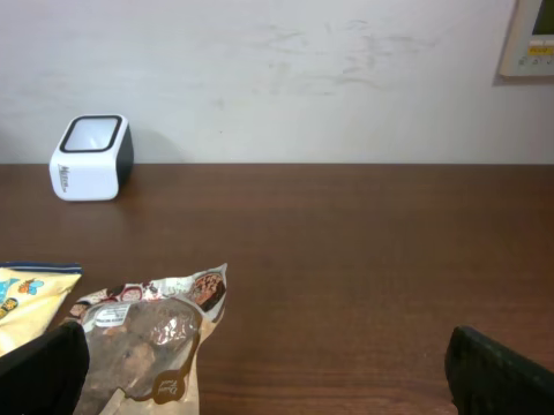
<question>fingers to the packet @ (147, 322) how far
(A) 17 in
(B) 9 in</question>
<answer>(B) 9 in</answer>
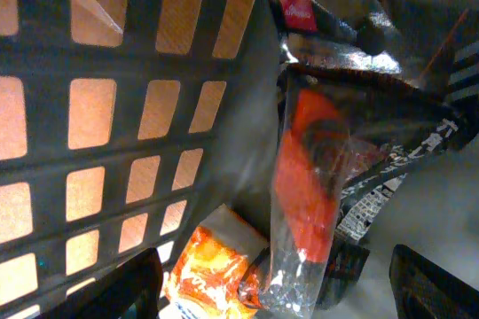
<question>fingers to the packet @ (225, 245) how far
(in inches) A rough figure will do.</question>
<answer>2 in.</answer>
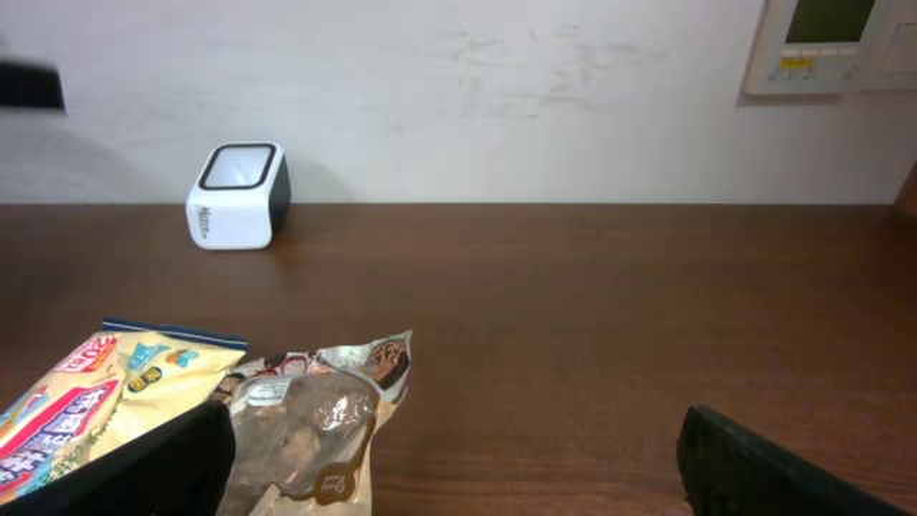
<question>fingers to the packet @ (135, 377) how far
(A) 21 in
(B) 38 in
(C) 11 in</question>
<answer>(C) 11 in</answer>
